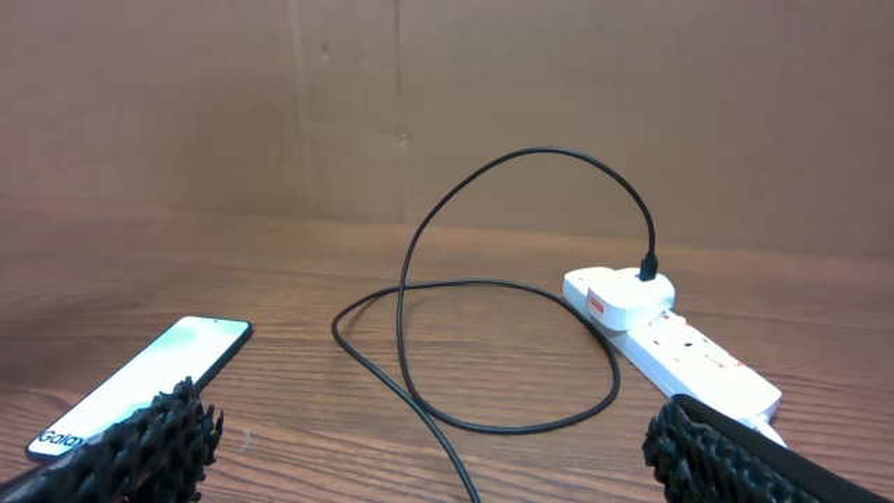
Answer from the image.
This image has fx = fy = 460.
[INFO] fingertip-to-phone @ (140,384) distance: 352 millimeters
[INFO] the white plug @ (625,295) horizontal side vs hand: right
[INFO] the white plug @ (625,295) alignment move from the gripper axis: 149 millimeters right, then 119 millimeters down
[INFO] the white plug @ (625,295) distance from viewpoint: 376 millimeters
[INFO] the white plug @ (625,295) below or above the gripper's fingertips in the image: above
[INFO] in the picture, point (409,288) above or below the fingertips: above
